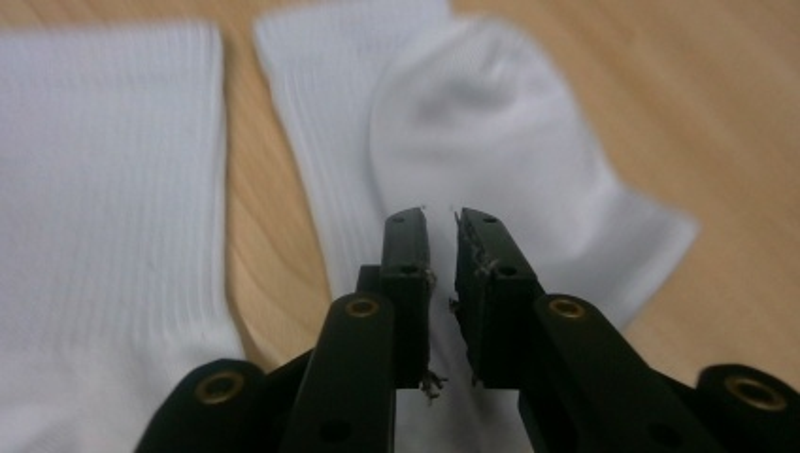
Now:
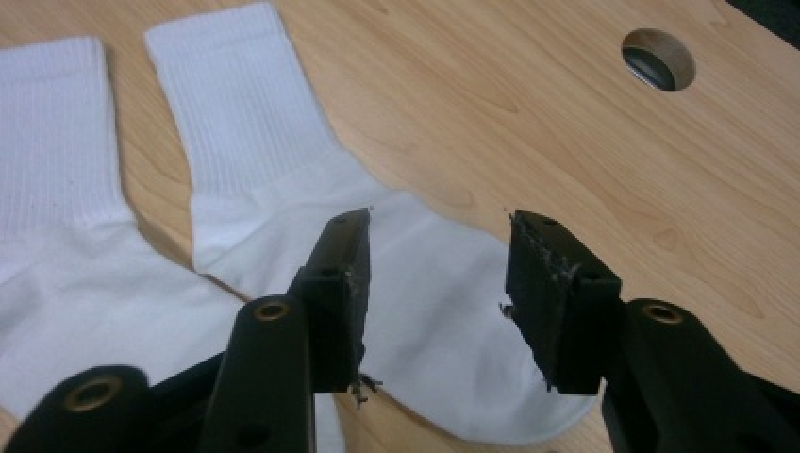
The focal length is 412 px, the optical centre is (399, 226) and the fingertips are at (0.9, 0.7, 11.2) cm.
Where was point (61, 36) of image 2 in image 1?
[166, 15]
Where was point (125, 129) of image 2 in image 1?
[238, 179]
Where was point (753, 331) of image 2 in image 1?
out of view
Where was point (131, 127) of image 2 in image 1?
[246, 177]
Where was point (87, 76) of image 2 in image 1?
[195, 84]
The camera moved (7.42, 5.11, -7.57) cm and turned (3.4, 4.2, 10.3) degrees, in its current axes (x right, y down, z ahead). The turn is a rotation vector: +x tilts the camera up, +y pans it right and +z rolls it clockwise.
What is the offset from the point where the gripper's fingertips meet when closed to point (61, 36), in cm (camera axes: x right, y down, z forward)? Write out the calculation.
Same point in image 1: (166, 15)
Lens distortion: small
With the camera's turn undone = (166, 15) rotated by (-3.4, -4.2, -10.3) degrees = (98, 84)
Shift in y = 84 − 36 = 48 px
Pixels from centre = 84 − 226 = -142 px
Depth = (focal length × move down − pixels from centre × move ahead) / shift = (412 × 5.11 − (-142) × (-7.57)) / 48 = (2105.32 − 1074.94) / 48 = 1030.38 / 48 = 21.5 cm
Right of the camera ≈ -17.8 cm
Down from the camera ≈ -10.0 cm
Offset = (right, down, depth) − fingertips = (-17.8, -10.0, 21.5) − (0.9, 0.7, 11.2) = (-18.7, -10.7, 10.3) cm
Between the fingers? no
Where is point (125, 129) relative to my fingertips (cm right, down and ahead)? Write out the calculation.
Same point in image 1: (238, 179)
Lens distortion: small
With the camera's turn undone = (238, 179) rotated by (-3.4, -4.2, -10.3) degrees = (199, 235)
Shift in y = 235 − 129 = 106 px
Pixels from centre = 235 − 226 = 9 px
Depth = (focal length × move down − pixels from centre × move ahead) / shift = (412 × 5.11 − 9 × (-7.57)) / 106 = (2105.32 − (-68.13)) / 106 = 2173.45 / 106 = 20.5 cm
Right of the camera = (x − centre x) × depth / focal length = (125 − 399) × 20.5 / 412 = -13.6 cm
Down from the camera = (y − centre y) × depth / focal length = (129 − 226) × 20.5 / 412 = -4.8 cm
Offset = (right, down, depth) − fingertips = (-13.6, -4.8, 20.5) − (0.9, 0.7, 11.2) = (-14.5, -5.5, 9.3) cm
Between the fingers? no
